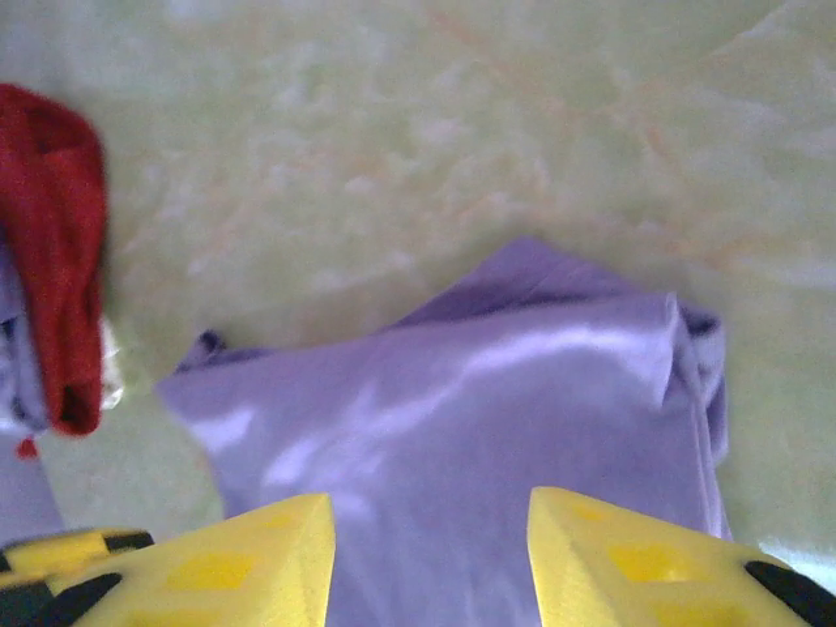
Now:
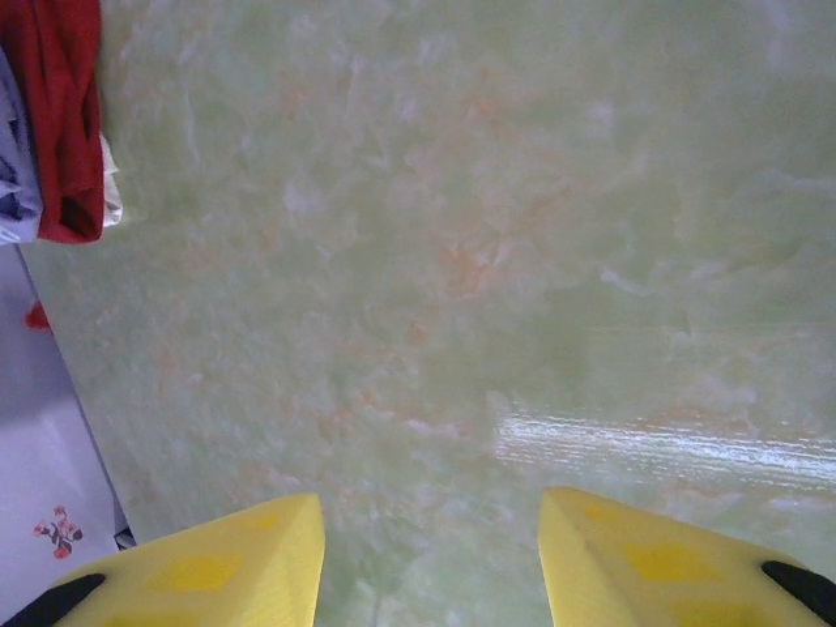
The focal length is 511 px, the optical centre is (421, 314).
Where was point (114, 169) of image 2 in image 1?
[114, 350]
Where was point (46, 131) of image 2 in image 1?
[45, 328]
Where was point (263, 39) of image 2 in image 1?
[282, 279]
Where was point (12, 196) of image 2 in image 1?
[3, 402]
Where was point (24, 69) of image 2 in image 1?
[25, 267]
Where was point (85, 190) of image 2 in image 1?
[84, 380]
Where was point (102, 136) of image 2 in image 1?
[102, 323]
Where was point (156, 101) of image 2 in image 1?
[163, 299]
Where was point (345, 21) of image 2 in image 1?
[378, 290]
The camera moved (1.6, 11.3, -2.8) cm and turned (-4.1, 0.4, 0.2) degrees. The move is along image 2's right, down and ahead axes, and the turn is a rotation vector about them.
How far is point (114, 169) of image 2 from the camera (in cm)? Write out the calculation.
Same point in image 1: (114, 350)
Lens distortion: small
Corrected for the turn = (114, 350) rotated by (4.1, -0.4, -0.2) degrees = (110, 315)
Parallax in y = 315 − 169 = 146 px
Pixels from centre = 315 − 314 = 1 px
Depth = (focal length × move down − pixels from centre × move ahead) / parallax = (511 × 11.3 − 1 × (-2.8)) / 146 = (5774.3 − (-2.8)) / 146 = 5777.1 / 146 = 39.6 cm
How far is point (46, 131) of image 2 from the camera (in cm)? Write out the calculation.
Same point in image 1: (45, 328)
Lens distortion: small
Corrected for the turn = (45, 328) rotated by (4.1, -0.4, -0.2) degrees = (39, 293)
Parallax in y = 293 − 131 = 162 px
Pixels from centre = 293 − 314 = -21 px
Depth = (focal length × move down − pixels from centre × move ahead) / parallax = (511 × 11.3 − (-21) × (-2.8)) / 162 = (5774.3 − 58.8) / 162 = 5715.5 / 162 = 35.3 cm
